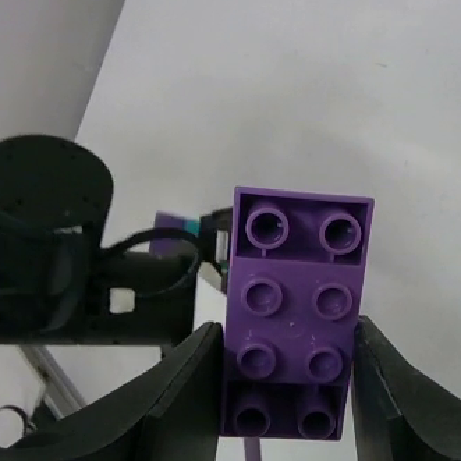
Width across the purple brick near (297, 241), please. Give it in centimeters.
3.0 cm
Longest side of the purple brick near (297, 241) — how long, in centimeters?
5.9 cm
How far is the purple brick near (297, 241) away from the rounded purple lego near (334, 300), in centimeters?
1.6 cm
